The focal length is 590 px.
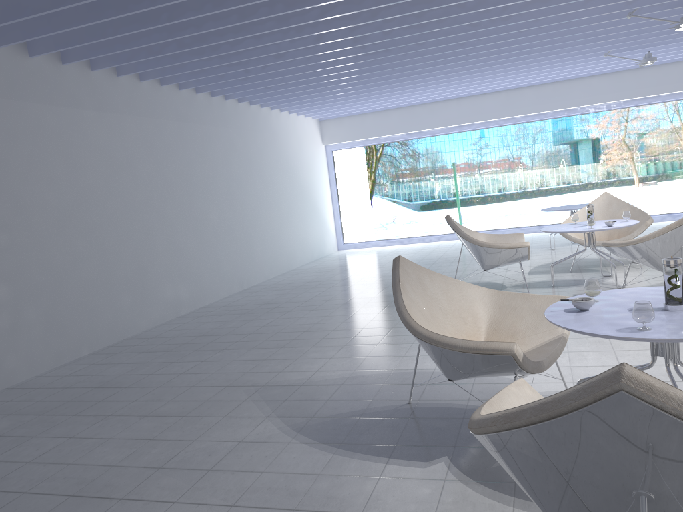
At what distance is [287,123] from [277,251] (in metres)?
2.20

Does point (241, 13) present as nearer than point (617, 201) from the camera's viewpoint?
Yes

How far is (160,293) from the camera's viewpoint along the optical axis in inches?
238

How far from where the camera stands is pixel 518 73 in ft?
27.8

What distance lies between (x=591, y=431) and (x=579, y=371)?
2280 millimetres

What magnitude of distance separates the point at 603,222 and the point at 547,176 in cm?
643

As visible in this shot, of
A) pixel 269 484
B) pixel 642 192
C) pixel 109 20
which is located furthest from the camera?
pixel 642 192

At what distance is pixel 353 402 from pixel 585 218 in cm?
435

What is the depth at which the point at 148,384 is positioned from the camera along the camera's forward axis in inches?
154

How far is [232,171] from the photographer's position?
25.1ft

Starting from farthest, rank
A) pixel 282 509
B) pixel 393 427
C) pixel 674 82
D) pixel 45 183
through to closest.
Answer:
pixel 674 82 → pixel 45 183 → pixel 393 427 → pixel 282 509

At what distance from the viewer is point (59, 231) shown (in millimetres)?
4842

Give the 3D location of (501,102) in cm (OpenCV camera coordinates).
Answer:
(269, -258, 993)

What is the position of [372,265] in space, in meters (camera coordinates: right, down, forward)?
(0.45, 0.13, 8.59)

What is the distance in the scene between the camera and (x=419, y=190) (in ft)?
40.5

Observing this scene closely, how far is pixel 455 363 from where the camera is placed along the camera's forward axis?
7.92 ft

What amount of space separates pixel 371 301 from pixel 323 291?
104 cm

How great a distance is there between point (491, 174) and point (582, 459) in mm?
11211

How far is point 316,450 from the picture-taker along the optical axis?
2583 mm

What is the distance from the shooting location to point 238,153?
25.8ft

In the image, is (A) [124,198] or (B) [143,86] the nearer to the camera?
(A) [124,198]

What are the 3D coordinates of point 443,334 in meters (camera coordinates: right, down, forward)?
(0.48, 0.37, 2.77)

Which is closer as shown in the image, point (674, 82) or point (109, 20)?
point (109, 20)
